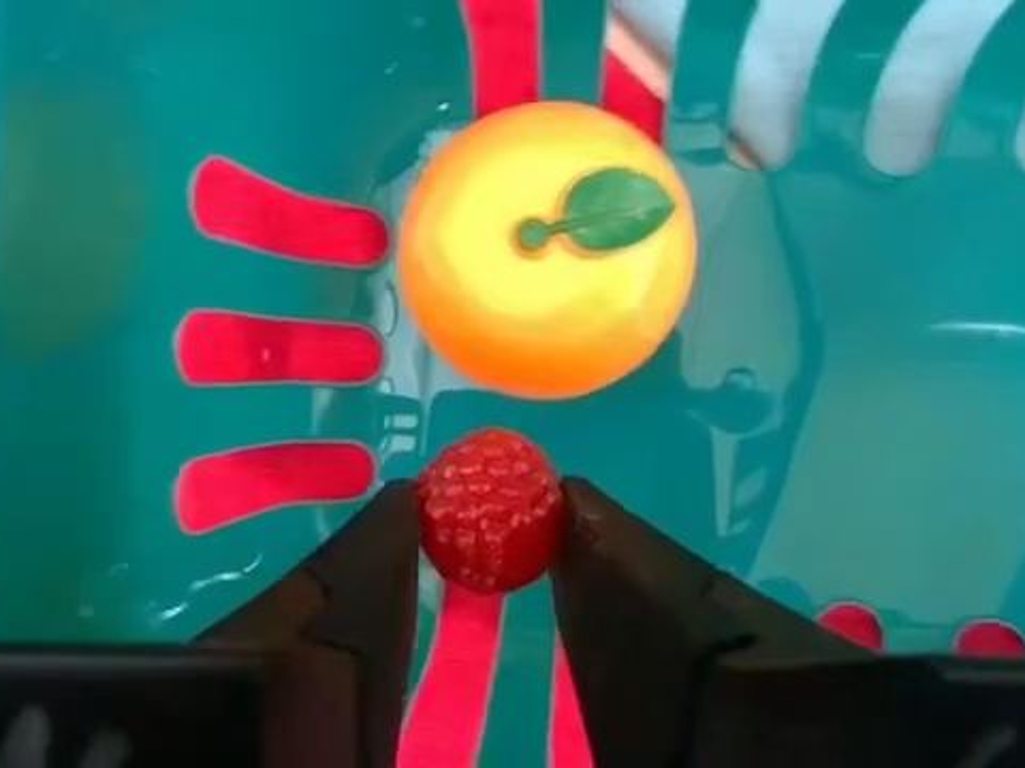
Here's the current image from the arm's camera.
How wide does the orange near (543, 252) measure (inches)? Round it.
2 inches.
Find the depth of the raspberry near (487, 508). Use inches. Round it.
4 inches.
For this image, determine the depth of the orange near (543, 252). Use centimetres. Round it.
11 centimetres.
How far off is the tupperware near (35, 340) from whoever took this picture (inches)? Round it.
4 inches.
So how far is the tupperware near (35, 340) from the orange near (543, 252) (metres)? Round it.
0.07 metres.
